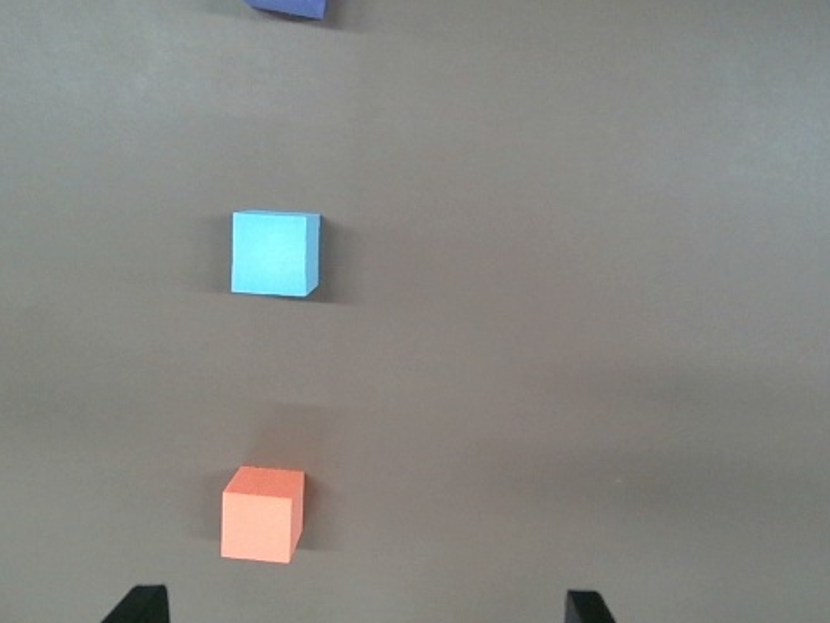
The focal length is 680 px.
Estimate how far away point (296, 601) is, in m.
0.668
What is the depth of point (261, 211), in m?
0.571
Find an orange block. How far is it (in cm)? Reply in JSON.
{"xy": [261, 500], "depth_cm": 57.7}
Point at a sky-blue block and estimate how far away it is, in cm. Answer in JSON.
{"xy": [277, 244], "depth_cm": 51.5}
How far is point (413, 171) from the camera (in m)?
0.562
